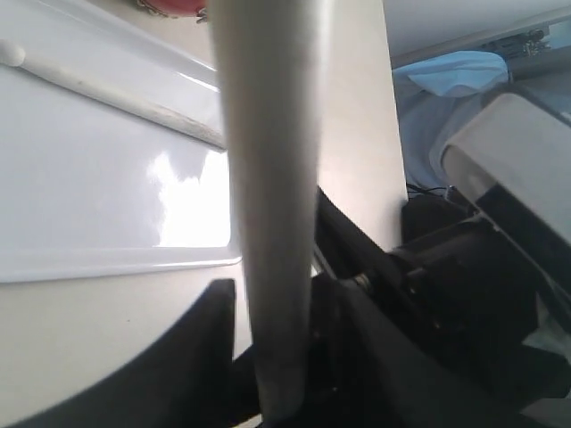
Q: I'm wondering how far point <55, 256> is from point <70, 25>. In cm, please. Just the number.
A: 16.3
Q: Estimate the distance from the camera to point <95, 227>. In cm, please. Just the number.
A: 31.1
Q: Point <70, 25> vs point <162, 123>: is the first one nearer the camera? Yes or no?
A: Yes.
Q: the depth at point <192, 293> (cm)? Just the number.
A: 10.3
Q: Can you tell me whether point <55, 256> or point <381, 357> is closer to the camera?
A: point <381, 357>
Q: Say whether point <168, 130> is located less than 90 cm from the camera that shot this. Yes or no?
A: Yes.
